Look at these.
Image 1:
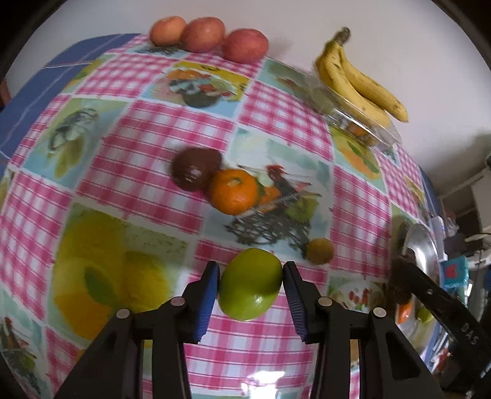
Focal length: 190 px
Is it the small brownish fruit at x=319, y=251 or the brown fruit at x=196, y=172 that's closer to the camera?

The brown fruit.

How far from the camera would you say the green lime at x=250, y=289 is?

10.4 cm.

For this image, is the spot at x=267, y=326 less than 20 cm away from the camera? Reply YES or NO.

YES.

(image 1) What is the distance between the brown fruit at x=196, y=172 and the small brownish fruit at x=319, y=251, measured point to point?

11.7 cm.

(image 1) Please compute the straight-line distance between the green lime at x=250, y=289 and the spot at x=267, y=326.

5.4 cm.

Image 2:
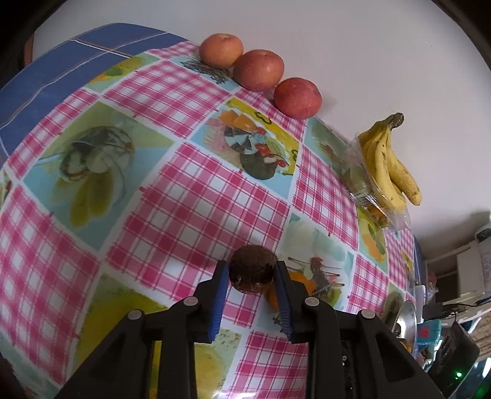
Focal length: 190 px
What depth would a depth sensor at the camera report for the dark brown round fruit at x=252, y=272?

11.8 cm.

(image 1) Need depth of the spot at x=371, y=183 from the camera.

22.4 cm.

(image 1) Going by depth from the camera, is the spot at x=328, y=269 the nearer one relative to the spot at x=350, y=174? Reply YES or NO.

YES.

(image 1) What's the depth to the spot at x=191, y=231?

13.8 cm.

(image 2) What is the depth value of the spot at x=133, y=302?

9.9 cm.

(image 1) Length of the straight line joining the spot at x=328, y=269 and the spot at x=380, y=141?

24.0 cm.

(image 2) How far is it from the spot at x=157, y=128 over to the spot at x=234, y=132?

8.2 cm.

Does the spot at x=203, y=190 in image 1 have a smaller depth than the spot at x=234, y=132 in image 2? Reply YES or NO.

YES.

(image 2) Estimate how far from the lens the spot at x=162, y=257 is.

12.0 cm.

